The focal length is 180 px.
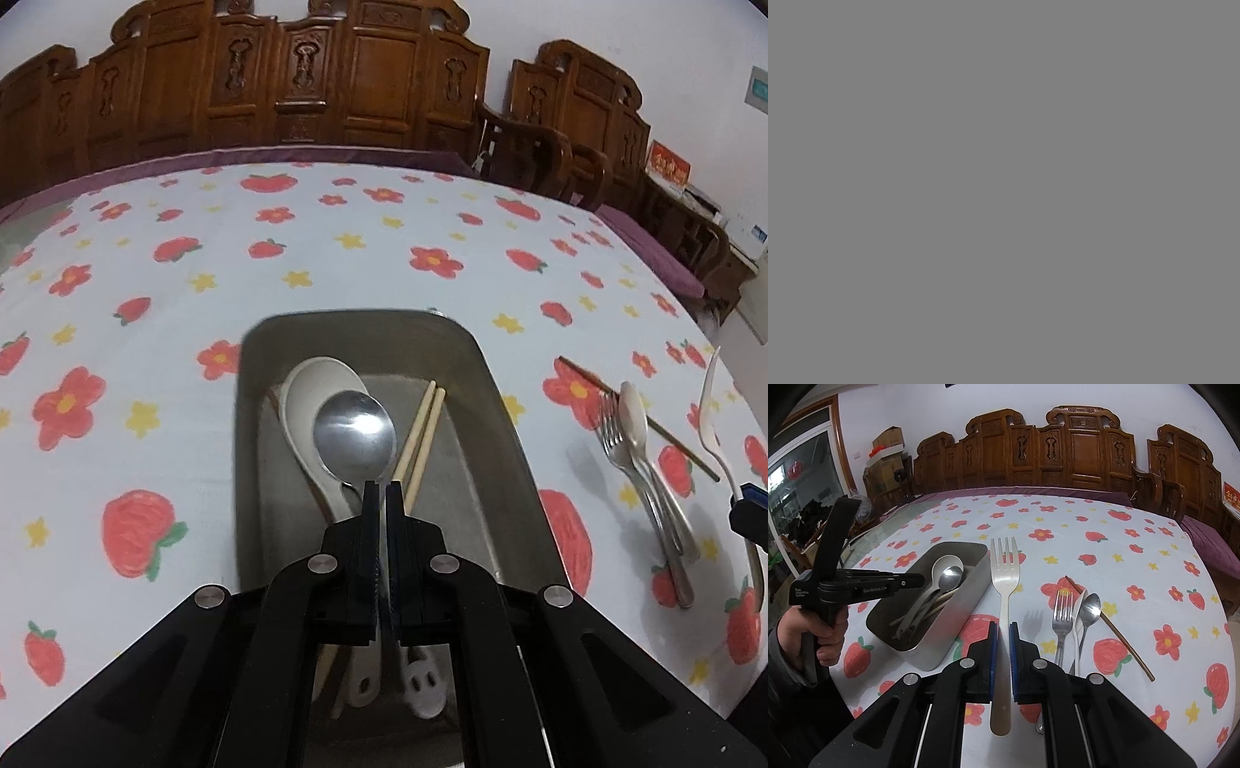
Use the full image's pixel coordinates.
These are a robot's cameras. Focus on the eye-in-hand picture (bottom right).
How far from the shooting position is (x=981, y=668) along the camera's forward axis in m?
0.079

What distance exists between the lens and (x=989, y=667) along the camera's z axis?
8.0 cm

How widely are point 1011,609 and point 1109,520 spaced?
1.271 feet

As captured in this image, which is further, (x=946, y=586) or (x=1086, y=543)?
(x=1086, y=543)

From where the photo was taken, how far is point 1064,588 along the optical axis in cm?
27.1

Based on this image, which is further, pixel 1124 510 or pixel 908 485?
pixel 908 485

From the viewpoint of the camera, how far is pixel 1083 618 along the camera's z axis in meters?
0.223

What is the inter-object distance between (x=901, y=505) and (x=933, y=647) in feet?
5.842

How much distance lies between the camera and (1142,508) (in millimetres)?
619

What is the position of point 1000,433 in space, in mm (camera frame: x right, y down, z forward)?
(-22, -1179, 1066)

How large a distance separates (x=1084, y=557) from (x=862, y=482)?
97.19 inches

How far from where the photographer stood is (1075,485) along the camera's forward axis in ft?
3.420

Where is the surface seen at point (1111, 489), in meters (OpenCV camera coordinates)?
(0.722, -0.620, 0.928)

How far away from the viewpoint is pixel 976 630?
0.240m

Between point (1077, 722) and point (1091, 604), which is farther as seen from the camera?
point (1091, 604)

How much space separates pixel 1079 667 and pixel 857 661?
0.336 m

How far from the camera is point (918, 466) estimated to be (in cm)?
155.1
